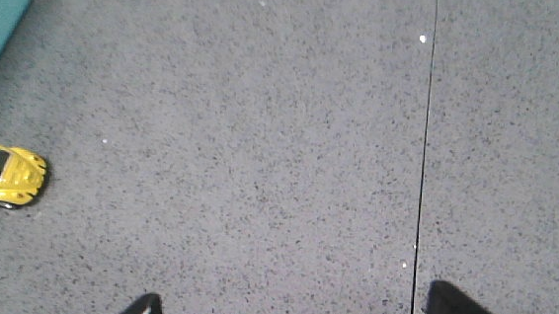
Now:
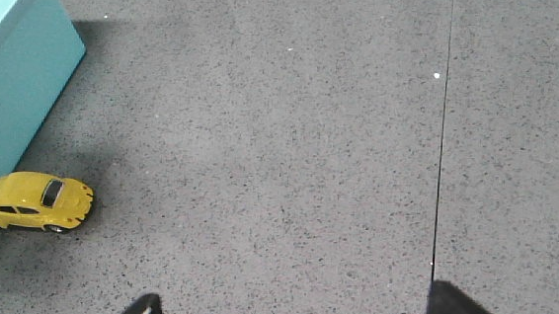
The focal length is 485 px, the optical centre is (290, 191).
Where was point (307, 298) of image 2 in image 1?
[283, 284]
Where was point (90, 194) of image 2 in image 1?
[42, 165]
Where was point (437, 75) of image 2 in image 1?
[423, 39]
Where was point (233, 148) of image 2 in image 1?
[201, 116]
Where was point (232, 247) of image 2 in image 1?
[202, 227]
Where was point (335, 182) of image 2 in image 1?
[313, 156]
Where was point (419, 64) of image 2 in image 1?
[404, 26]
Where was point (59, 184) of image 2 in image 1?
[6, 154]
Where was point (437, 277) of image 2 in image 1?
[420, 263]
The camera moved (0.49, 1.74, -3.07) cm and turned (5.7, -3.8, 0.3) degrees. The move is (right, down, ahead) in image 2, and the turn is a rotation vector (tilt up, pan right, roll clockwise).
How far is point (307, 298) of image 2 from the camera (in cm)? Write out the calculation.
Same point in image 1: (283, 284)
Lens distortion: small
Without the rotation = (283, 284) rotated by (-5.7, 3.8, -0.3) degrees = (316, 335)
Parallax in y = 335 − 298 = 37 px
Pixels from centre = 335 − 191 = 144 px
Depth = (focal length × move down − pixels from centre × move ahead) / parallax = (485 × 1.74 − 144 × (-3.07)) / 37 = (843.9 − (-442.08)) / 37 = 1285.98 / 37 = 34.8 cm
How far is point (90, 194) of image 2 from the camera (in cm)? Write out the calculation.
Same point in image 1: (42, 165)
Lens distortion: small
Without the rotation = (42, 165) rotated by (-5.7, 3.8, -0.3) degrees = (81, 215)
Parallax in y = 215 − 194 = 21 px
Pixels from centre = 215 − 191 = 24 px
Depth = (focal length × move down − pixels from centre × move ahead) / parallax = (485 × 1.74 − 24 × (-3.07)) / 21 = (843.9 − (-73.68)) / 21 = 917.58 / 21 = 43.7 cm
